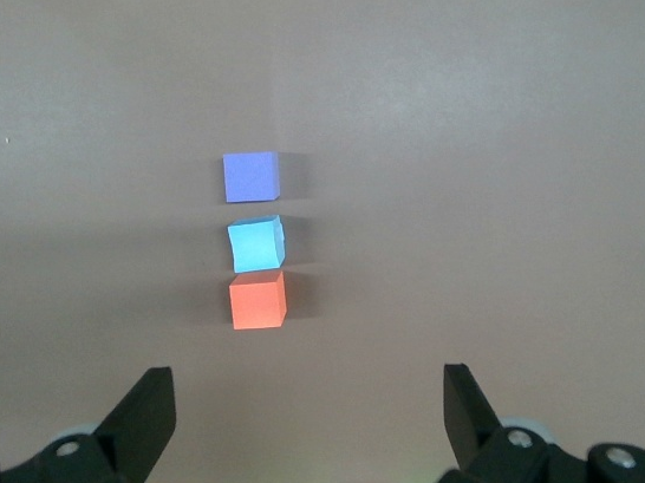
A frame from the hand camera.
Input: how far do I still have to push forward to be even with the blue block at pixel column 256, row 237
In centimetres, please. No need to be exact. Say it as you would aloud.
Output: Forty-three centimetres.
Input: How far ahead, along the approach direction, is the orange block at pixel column 256, row 293 from the gripper fingers in centimetres? No need to be exact. Say it as you would aloud.
Output: Forty-two centimetres.
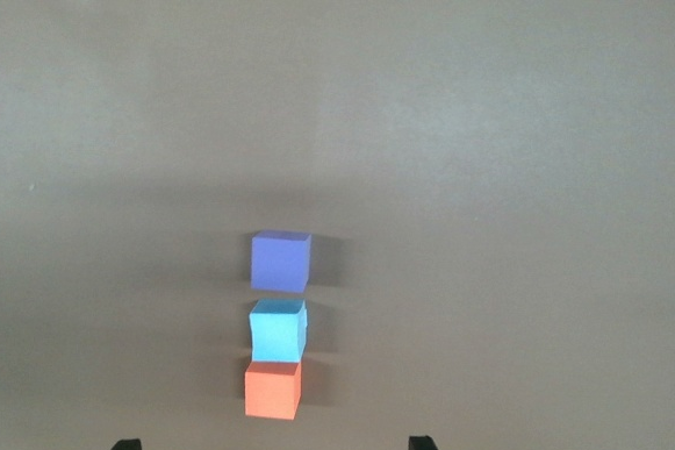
Input: how far do I still have to push forward to be even with the blue block at pixel column 278, row 320
In centimetres, please. No need to be exact. Say it as you would aloud.
Output: Thirty-eight centimetres.
Input: How far ahead, along the approach direction, is the orange block at pixel column 271, row 383 from the gripper fingers in centimetres? No need to be exact. Say it as you would aloud.
Output: Thirty-eight centimetres.
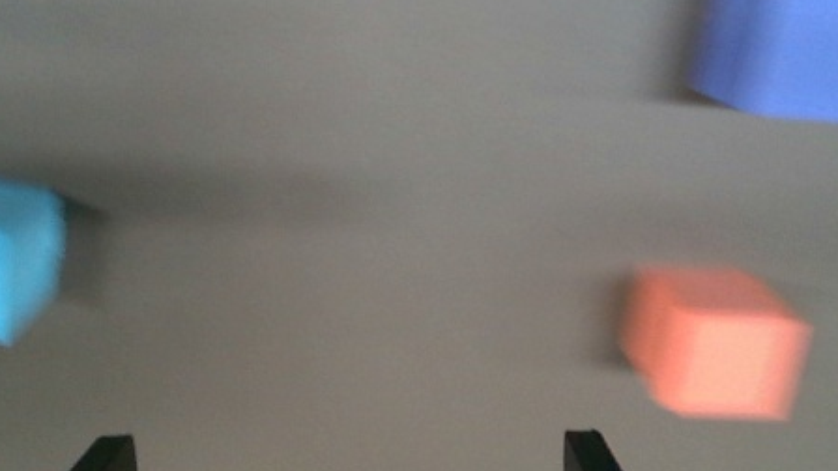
Input: how far do I still have to push forward to be even with the orange block
In centimetres, please. No need to be exact. Say it as you would aloud.
Output: Twenty-one centimetres.
